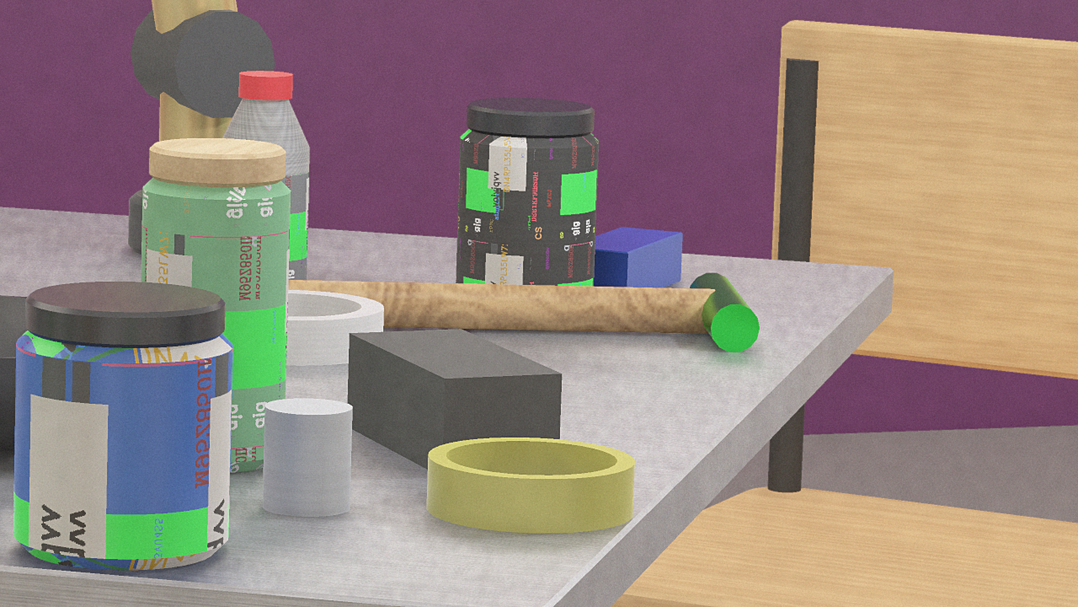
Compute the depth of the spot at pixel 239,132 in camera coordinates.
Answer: Around 2.33 metres
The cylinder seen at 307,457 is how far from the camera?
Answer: Around 1.83 metres
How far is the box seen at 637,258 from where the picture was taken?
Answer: Around 2.45 metres
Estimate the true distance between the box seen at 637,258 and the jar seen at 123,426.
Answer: Around 0.78 metres
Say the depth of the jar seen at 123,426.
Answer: Around 1.70 metres
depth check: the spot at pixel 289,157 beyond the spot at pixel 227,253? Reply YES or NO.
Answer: YES
